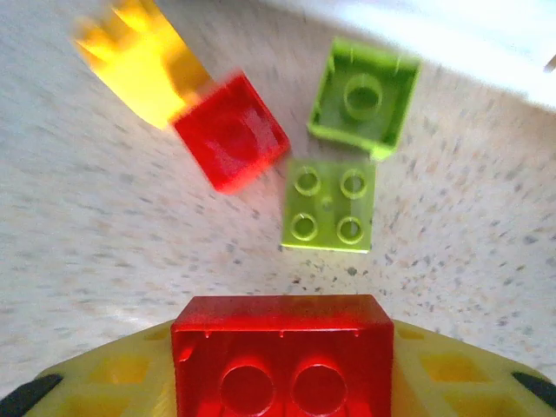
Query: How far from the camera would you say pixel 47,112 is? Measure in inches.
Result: Roughly 5.9 inches
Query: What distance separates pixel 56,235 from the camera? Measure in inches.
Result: Roughly 5.9 inches
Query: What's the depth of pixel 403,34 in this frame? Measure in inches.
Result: Roughly 4.2 inches
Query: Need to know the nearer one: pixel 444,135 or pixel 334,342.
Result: Pixel 334,342
